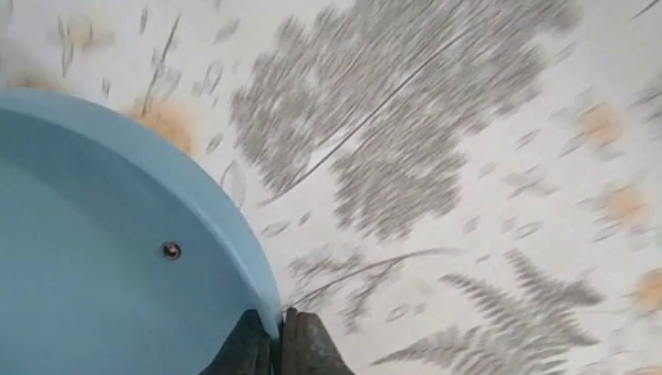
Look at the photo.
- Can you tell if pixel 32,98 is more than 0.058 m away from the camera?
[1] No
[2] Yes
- 2
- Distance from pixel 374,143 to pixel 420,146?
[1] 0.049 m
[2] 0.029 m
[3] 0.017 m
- 3
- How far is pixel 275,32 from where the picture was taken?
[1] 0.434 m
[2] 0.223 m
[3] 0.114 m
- 2
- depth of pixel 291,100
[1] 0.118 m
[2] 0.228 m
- 2
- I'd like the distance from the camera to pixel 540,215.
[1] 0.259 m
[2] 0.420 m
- 1
